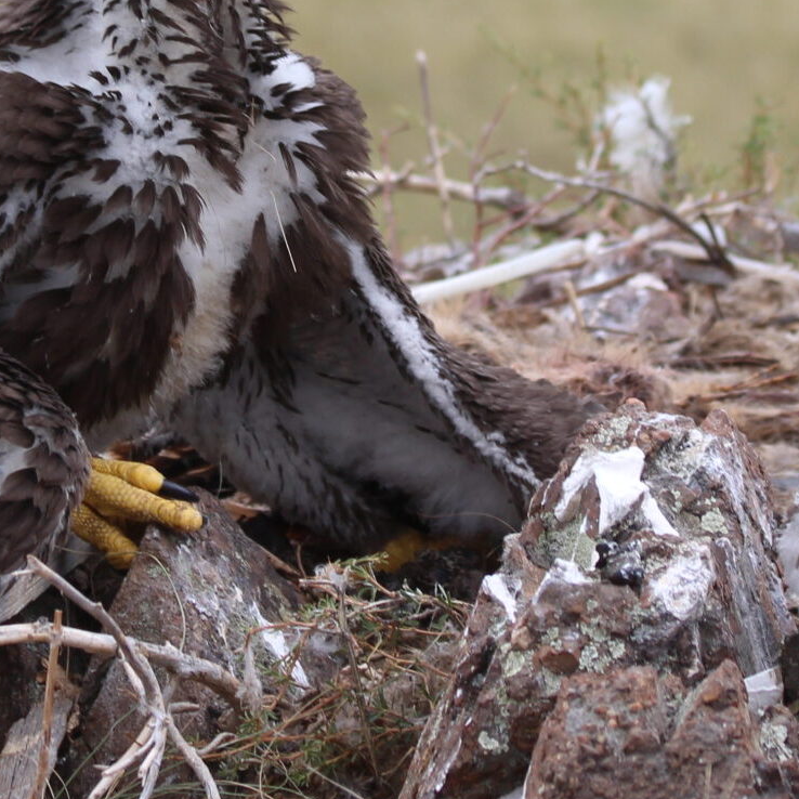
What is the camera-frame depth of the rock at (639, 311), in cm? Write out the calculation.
Opposite edges: (577, 306), (683, 306)
True size across the line of sight ≈ 21.3 cm
Size in pixels = 683 − 577 = 106 px
Focal length ≈ 2100 px
Depth = focal length × true size ÷ size in pixels = 2100 × 21.3 ÷ 106 = 422.0 cm
